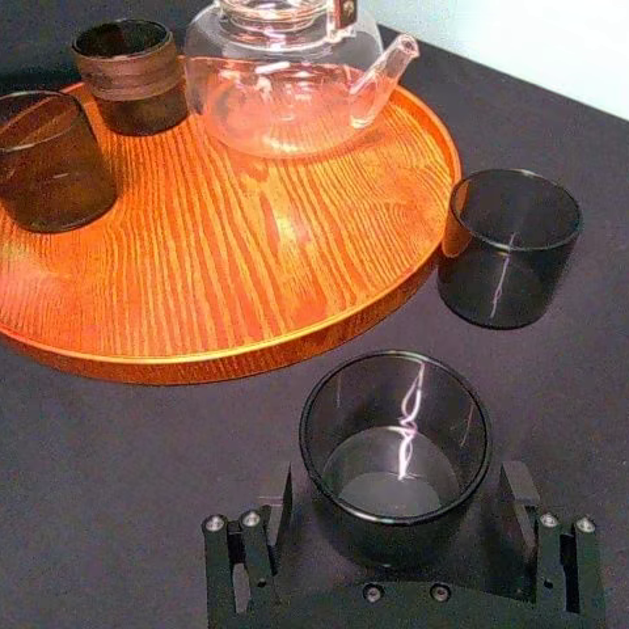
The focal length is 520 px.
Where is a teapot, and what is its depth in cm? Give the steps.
Position in the image: (288, 77)
Edge pixels: (188, 79), (399, 79)
Apparent span = 399 - 188 = 211 px
Real span ≈ 14.3 cm
Depth = focal length · real span / apparent span = 520 · 14.3 / 211 = 35.2 cm
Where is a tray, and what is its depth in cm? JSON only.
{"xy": [233, 265], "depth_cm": 29.9}
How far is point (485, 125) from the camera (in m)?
0.41
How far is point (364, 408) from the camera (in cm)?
21.8
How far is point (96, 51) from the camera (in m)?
0.38
